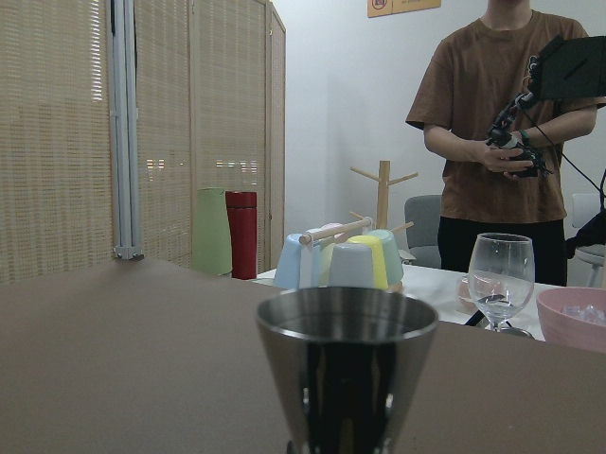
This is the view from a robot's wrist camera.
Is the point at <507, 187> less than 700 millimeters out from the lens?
No
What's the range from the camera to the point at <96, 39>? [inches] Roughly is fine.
The depth is 46 inches.
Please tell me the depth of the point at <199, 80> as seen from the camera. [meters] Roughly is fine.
The point at <199, 80> sits about 1.60 meters away.
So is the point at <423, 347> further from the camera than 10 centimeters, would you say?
Yes
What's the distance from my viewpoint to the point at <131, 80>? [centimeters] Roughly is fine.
About 74 centimeters from the camera.
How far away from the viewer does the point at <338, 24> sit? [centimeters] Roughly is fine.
Somewhere near 258 centimeters.
